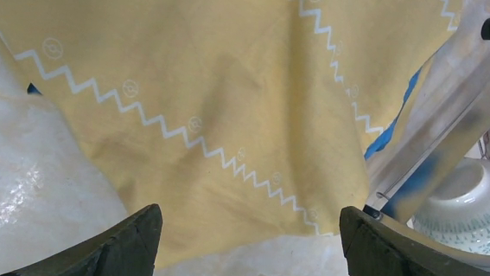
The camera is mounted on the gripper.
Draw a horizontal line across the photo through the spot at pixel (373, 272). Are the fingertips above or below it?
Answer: above
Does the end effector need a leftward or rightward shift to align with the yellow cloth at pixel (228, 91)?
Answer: left
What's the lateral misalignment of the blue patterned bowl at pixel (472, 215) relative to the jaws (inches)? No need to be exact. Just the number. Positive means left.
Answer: -7
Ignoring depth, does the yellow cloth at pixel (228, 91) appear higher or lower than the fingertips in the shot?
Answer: higher
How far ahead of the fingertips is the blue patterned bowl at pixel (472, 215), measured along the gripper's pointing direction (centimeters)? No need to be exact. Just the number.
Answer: 7
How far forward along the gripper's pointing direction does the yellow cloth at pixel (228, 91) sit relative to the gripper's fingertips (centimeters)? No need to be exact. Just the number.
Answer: 12
